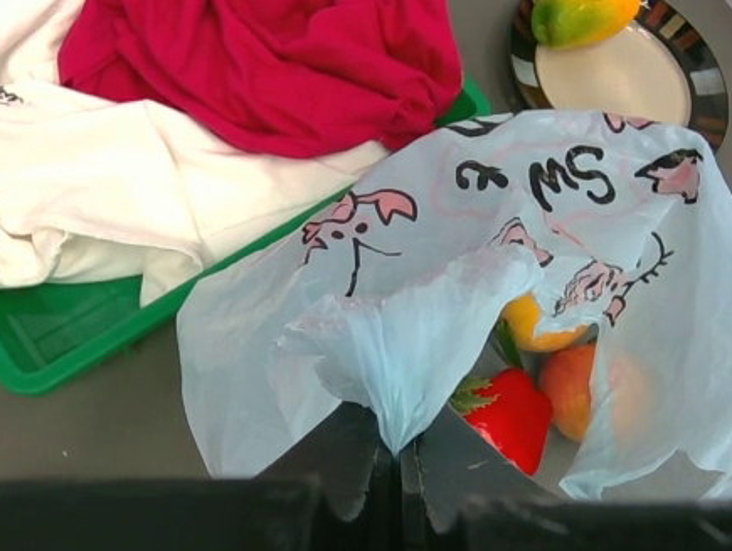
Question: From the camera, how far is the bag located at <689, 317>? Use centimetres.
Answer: ~33.7 centimetres.

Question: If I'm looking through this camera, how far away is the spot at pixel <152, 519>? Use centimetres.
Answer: ~3.4 centimetres.

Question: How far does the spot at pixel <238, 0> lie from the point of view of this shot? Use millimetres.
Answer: ~475 millimetres.

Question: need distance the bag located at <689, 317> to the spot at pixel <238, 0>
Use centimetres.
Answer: ~36.7 centimetres.

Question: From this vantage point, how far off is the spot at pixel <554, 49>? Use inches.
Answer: ~23.2 inches.

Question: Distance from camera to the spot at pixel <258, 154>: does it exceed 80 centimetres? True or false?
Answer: False.

